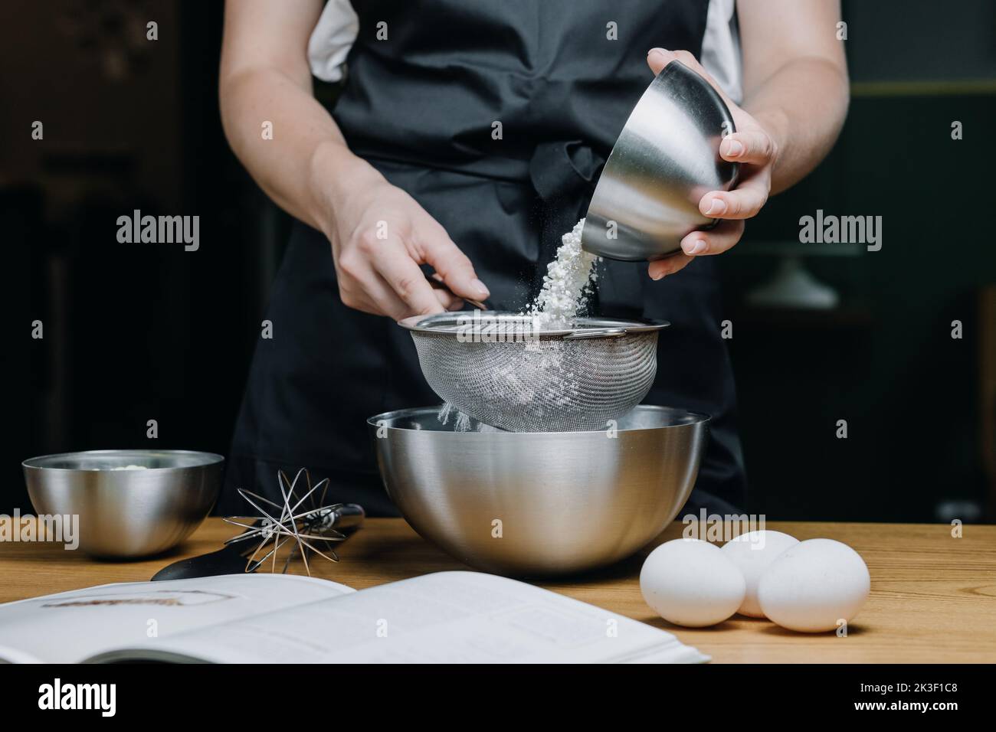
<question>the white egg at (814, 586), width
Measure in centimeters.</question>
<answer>4.7 cm.</answer>
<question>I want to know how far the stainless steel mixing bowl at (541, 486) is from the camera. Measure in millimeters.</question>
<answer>945 mm.</answer>
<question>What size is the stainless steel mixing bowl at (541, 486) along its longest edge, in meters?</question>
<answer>0.175 m.</answer>
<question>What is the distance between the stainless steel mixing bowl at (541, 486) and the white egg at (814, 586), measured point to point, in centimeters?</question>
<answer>16.3 cm.</answer>
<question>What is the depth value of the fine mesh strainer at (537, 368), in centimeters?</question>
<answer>101.5 cm.</answer>
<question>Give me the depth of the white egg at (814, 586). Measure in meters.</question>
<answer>0.875 m.</answer>
